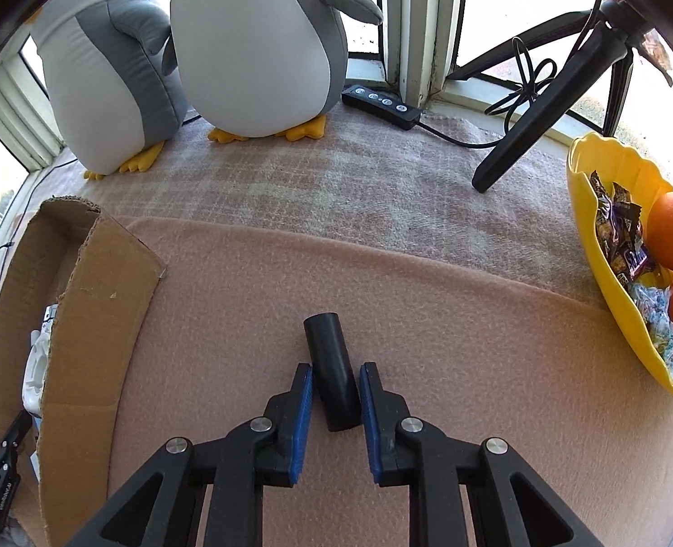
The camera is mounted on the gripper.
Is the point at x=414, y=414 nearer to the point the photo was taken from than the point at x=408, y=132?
yes
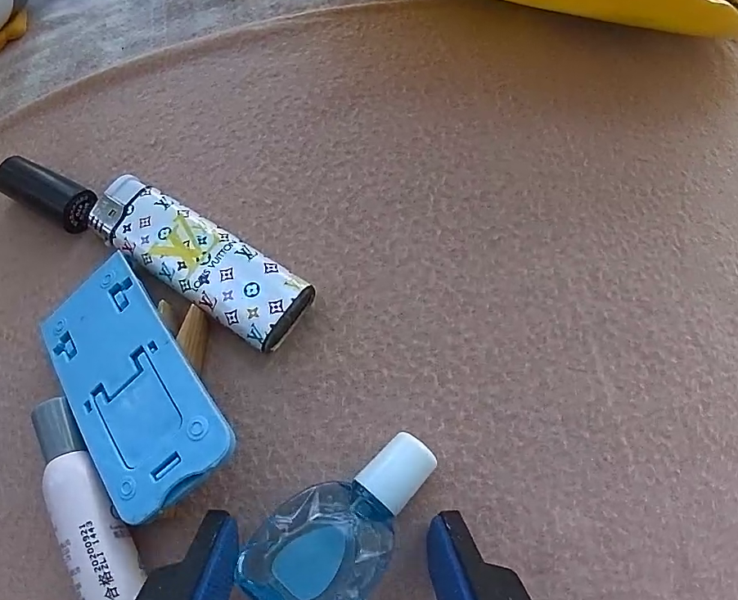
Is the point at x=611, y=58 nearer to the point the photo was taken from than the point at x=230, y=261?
no
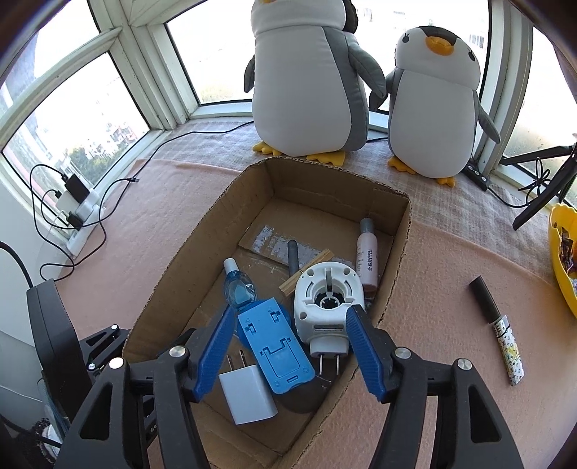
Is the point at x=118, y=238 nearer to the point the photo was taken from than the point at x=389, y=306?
no
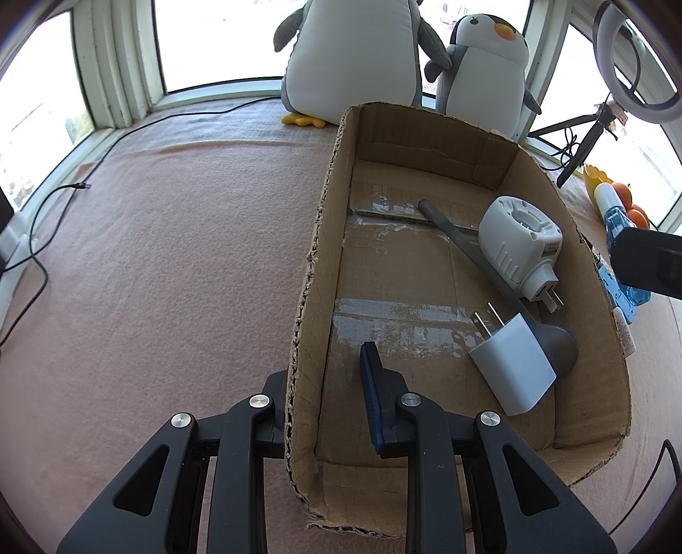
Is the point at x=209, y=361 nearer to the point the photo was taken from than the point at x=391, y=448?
no
